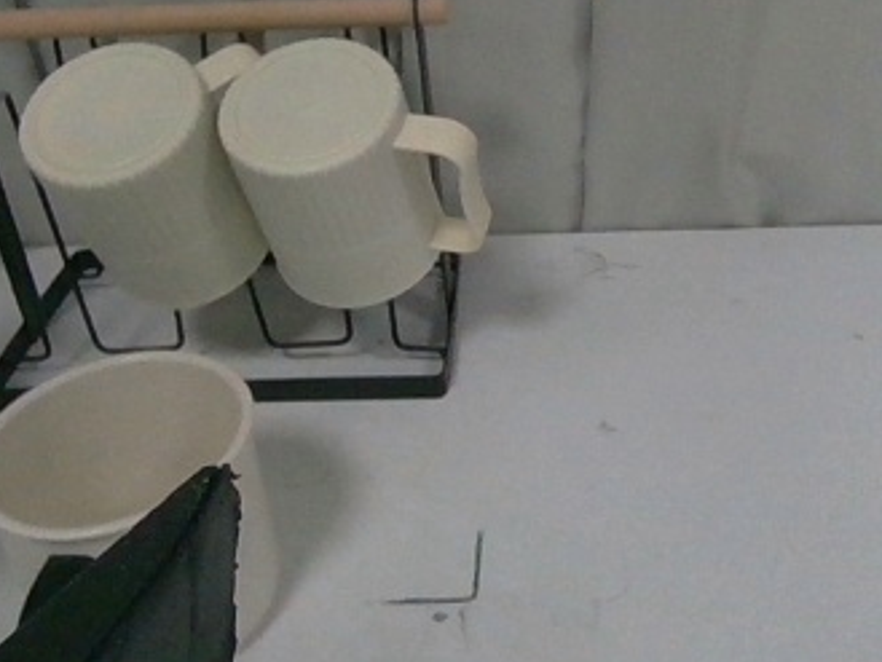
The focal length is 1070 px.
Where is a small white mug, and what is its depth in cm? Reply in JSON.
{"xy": [116, 132], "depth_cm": 41.7}
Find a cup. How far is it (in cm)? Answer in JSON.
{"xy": [323, 140], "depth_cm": 41.3}
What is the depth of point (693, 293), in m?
0.58
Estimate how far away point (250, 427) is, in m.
0.36
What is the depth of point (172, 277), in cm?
46.2
